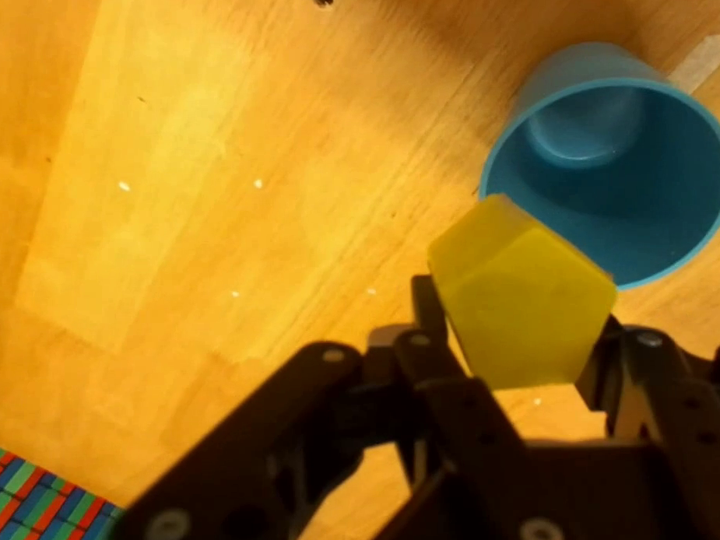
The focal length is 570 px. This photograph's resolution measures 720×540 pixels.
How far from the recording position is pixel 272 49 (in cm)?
25.9

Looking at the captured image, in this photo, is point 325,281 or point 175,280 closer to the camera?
point 325,281

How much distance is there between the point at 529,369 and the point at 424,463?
0.047m

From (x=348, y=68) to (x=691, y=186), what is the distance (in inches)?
5.88

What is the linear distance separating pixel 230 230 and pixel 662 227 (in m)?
0.223

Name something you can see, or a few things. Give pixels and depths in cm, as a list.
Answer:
- cup (669, 198): 19.3 cm
- block (529, 303): 13.0 cm

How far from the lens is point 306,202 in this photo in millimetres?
302

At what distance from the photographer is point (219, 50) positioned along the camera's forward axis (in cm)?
26.6

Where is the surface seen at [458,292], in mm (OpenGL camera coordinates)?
(23, -5, -133)

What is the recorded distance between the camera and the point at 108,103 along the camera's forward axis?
0.298m

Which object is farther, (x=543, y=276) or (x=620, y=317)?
(x=620, y=317)

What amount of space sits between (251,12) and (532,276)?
0.189 m

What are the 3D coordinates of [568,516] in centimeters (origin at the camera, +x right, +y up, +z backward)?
(2.6, -3.1, -6.9)

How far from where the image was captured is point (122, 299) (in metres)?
0.384

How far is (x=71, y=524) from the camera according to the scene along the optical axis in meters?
0.757

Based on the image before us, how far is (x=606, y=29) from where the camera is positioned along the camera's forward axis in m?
0.219

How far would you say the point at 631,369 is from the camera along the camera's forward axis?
111 mm
